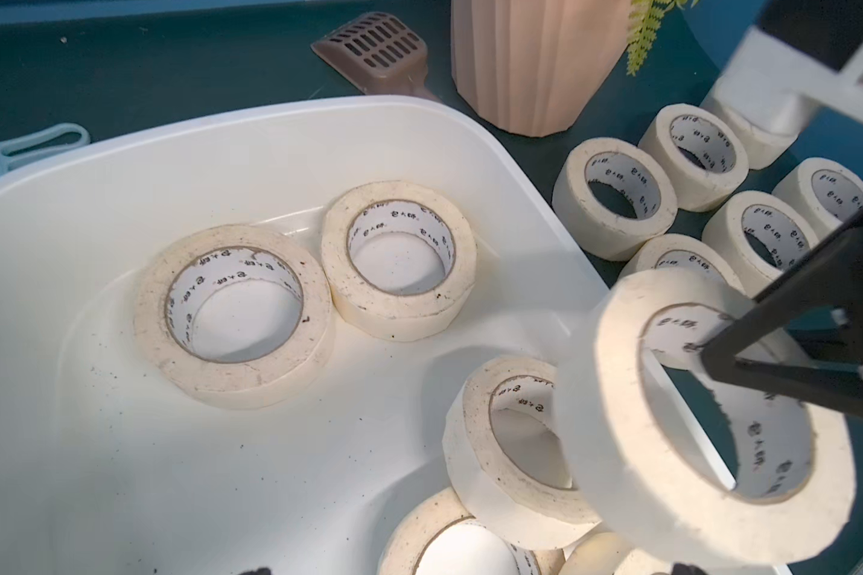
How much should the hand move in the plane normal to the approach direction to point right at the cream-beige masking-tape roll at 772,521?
11.1 cm to the right and 4.0 cm down.
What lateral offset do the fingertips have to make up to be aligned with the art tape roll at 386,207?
7.0 cm to the left.
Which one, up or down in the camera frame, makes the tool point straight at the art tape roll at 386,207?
Up.
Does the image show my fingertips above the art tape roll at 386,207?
No.
